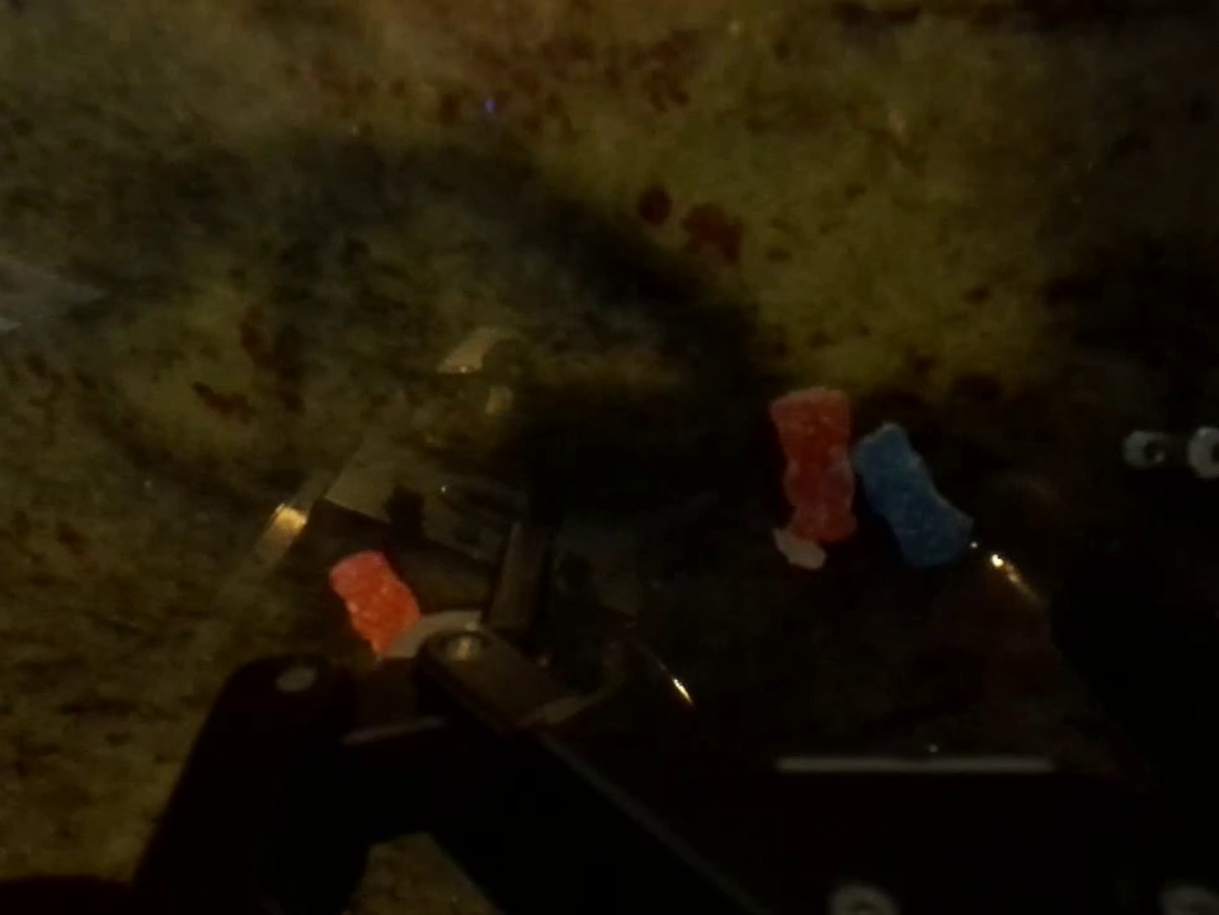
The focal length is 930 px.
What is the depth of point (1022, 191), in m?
0.157
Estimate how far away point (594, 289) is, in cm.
16.1
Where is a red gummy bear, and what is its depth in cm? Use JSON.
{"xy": [805, 411], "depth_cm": 16.4}
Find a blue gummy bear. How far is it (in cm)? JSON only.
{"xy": [930, 525], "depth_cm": 17.0}
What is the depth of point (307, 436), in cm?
16.8
